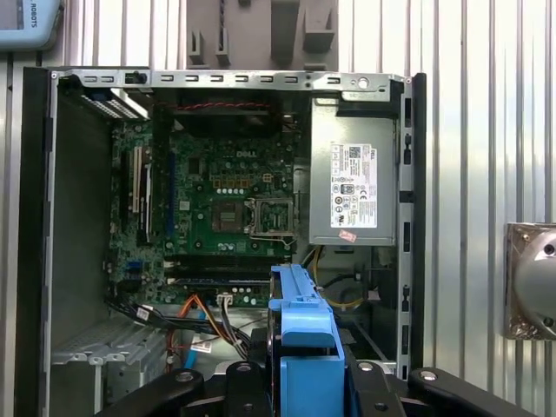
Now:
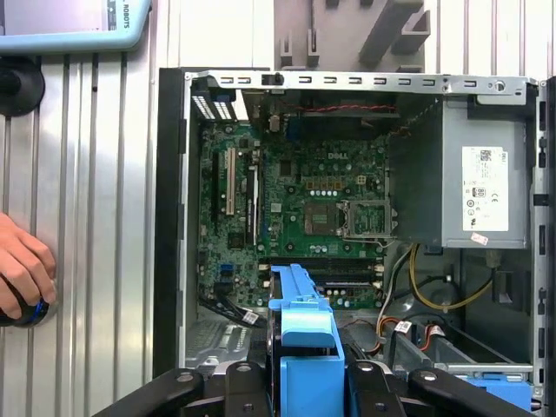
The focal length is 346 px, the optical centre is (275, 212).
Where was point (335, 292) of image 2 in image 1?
[241, 289]
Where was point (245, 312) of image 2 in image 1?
[137, 308]
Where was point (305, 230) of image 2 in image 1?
[213, 228]
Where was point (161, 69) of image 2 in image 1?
[26, 69]
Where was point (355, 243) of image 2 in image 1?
[263, 241]
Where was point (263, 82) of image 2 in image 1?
[127, 81]
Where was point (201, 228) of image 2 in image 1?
[111, 225]
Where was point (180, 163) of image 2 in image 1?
[46, 161]
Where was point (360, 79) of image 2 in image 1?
[221, 77]
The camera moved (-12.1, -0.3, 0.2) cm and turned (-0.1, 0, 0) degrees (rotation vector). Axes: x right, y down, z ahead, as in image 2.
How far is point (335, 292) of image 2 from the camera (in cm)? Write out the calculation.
Match in image 1: (241, 289)
Lens distortion: small
With the camera's turn undone = (241, 289) rotated by (0.1, 0, 0) degrees = (241, 288)
Disparity in x = 241 − 335 = -94 px
Pixels from centre = 241 − 275 = -34 px
Depth = (focal length × move right − pixels from centre × move ahead) ÷ disparity = (346 × (-12.1) − (-34) × 0.2) ÷ (-94) = (-4186.6 − (-6.8)) ÷ (-94) = -4179.8 ÷ (-94) = 44.5 cm
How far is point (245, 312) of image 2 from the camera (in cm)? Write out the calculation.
Match in image 1: (137, 308)
Lens distortion: small
With the camera's turn undone = (137, 308) rotated by (0.1, 0, 0) degrees = (137, 307)
Disparity in x = 137 − 245 = -108 px
Pixels from centre = 137 − 275 = -138 px
Depth = (focal length × move right − pixels from centre × move ahead) ÷ disparity = (346 × (-12.1) − (-138) × 0.2) ÷ (-108) = (-4186.6 − (-27.6)) ÷ (-108) = -4159 ÷ (-108) = 38.5 cm
